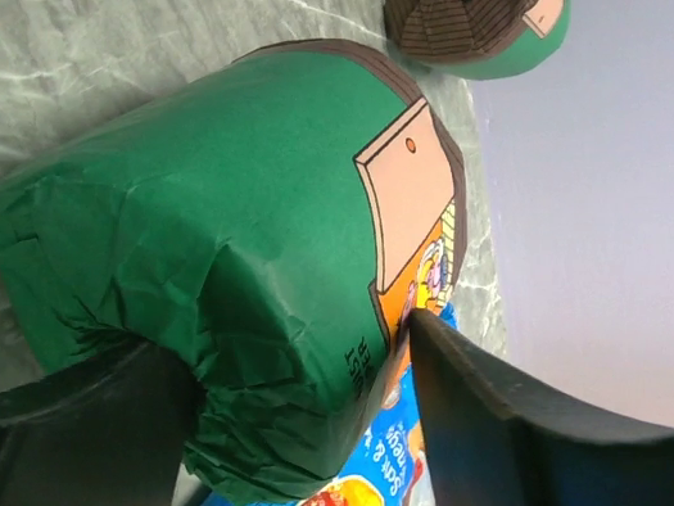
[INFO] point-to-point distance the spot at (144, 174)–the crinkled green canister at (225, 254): 0.9 inches
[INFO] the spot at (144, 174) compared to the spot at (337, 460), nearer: the spot at (144, 174)
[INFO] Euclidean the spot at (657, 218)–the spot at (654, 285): 3.5 inches
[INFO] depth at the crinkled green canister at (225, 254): 3.7 inches
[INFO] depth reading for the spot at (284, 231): 4.0 inches
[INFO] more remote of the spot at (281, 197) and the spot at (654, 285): the spot at (654, 285)
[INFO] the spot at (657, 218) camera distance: 21.2 inches
